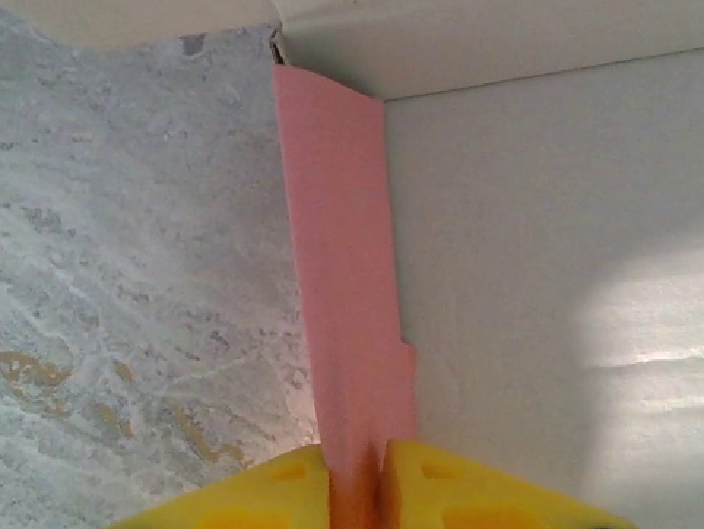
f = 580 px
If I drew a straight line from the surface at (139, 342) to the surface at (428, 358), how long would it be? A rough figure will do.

2 inches

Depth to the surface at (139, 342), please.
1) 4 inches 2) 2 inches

1

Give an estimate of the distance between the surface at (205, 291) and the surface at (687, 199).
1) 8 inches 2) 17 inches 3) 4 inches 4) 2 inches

3

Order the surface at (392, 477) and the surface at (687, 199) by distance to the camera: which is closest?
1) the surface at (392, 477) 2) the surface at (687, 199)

1

